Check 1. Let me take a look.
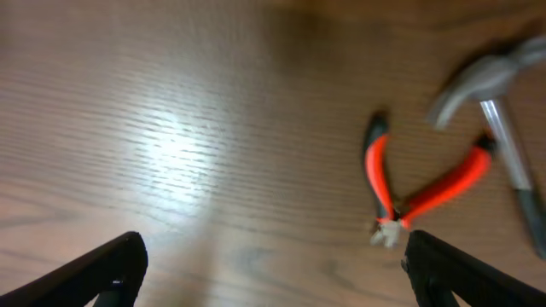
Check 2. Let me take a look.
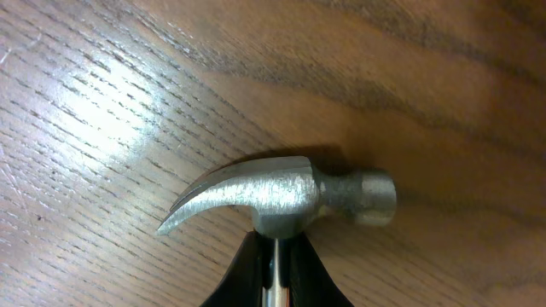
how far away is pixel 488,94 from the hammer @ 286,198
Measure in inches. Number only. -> 2.5
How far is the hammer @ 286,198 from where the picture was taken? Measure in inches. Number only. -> 3.1
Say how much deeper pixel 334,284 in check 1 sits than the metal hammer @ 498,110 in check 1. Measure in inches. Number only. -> 3.0
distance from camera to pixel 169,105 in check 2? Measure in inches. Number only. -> 3.2
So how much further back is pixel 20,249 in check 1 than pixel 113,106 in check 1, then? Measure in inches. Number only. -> 2.4
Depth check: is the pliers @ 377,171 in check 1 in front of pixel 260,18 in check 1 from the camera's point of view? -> no
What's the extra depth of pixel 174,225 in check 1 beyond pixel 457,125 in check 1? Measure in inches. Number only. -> 1.7
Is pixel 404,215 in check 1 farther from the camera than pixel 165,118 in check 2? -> yes
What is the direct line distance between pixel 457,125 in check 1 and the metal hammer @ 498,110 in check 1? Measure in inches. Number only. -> 0.9
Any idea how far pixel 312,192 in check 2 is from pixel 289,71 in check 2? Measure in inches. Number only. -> 1.4
